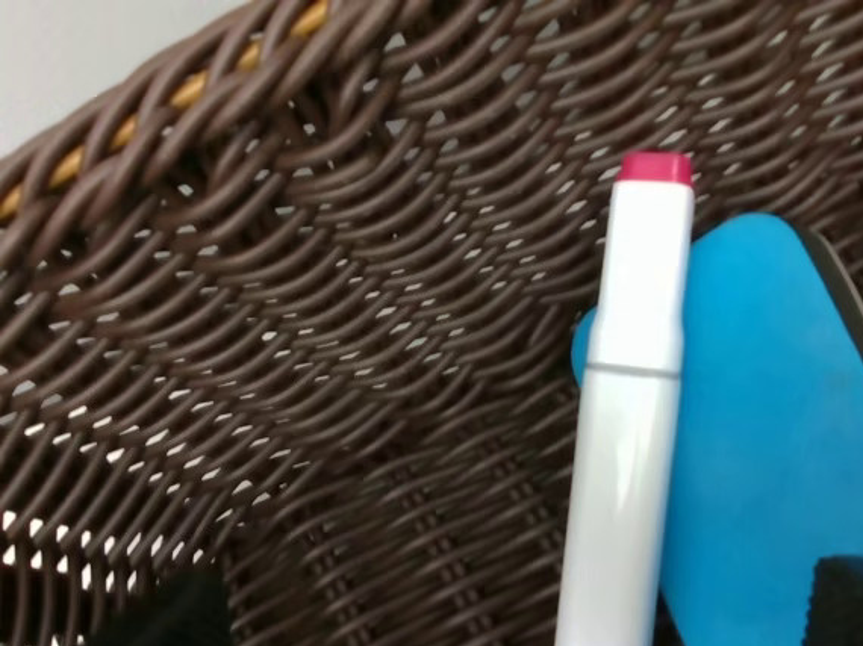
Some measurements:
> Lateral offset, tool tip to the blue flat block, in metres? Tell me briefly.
0.042 m right or so.
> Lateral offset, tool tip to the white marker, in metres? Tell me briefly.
0.019 m right or so.
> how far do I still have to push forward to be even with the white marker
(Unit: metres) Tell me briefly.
Still 0.028 m.
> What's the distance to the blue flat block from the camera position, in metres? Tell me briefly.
Depth: 0.148 m.
